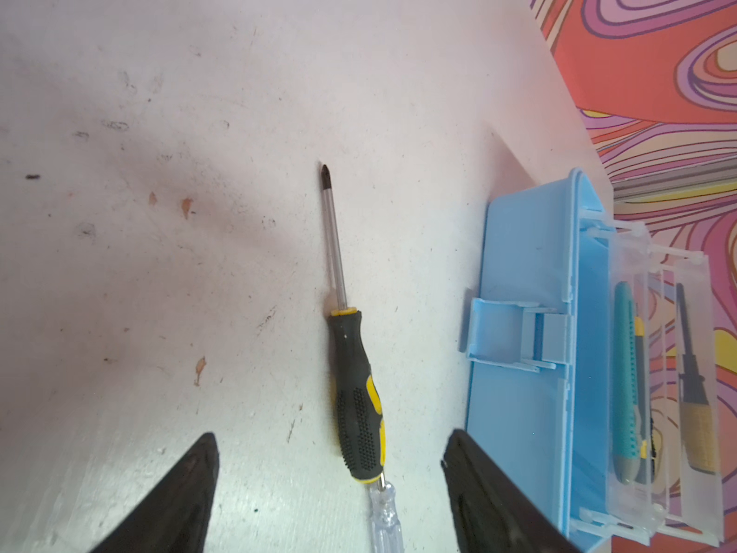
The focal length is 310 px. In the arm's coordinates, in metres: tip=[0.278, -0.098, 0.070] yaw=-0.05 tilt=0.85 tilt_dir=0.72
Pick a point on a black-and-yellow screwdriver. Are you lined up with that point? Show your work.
Black-and-yellow screwdriver: at (359, 409)
Going straight down, the gripper lands at: (240, 403)
Error right in the image ≈ 0.053 m
Error up in the image ≈ -0.008 m
Image right, in the arm's axes = (cos(yaw), sin(yaw)) = (cos(-0.05), sin(-0.05)) = (0.999, -0.050)
Image up, in the arm's axes = (-sin(yaw), cos(yaw)) = (0.050, 0.999)
Move = error right × image right + error up × image up = 0.053 × (0.999, -0.050) + (-0.008) × (0.050, 0.999) = (0.053, -0.011) m
New position = tip + move = (0.278, -0.098) + (0.053, -0.011) = (0.331, -0.109) m
Length of the move = √(0.053² + (-0.011)²) = 0.054 m
Lined up (within 0.02 m)? 0.054 ≥ 0.02, so no
